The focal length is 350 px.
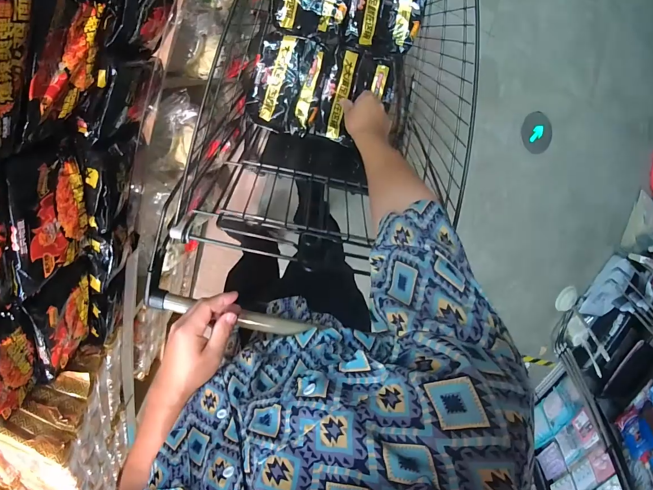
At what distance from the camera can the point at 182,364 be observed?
1.204 feet

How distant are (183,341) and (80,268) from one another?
0.24 metres

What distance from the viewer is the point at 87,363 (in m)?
0.51

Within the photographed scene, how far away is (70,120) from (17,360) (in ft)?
1.15

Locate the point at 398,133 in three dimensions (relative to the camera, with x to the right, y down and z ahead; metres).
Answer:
(0.188, -0.279, 0.839)

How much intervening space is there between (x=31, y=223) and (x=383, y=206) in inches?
17.75

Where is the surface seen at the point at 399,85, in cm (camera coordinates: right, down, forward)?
(20.4, -41.5, 83.4)

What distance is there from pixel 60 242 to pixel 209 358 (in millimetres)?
254

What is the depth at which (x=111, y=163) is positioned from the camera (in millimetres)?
410

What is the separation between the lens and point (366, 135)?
53.0cm

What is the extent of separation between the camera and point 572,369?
161.2 centimetres

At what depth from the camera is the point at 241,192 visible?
1.30 metres

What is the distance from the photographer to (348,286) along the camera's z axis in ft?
1.89

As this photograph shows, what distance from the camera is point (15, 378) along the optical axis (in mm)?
324

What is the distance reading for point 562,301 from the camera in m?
1.57

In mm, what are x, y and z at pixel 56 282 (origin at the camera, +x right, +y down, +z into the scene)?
(-383, 54, 387)

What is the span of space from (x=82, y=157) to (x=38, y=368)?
35.1cm
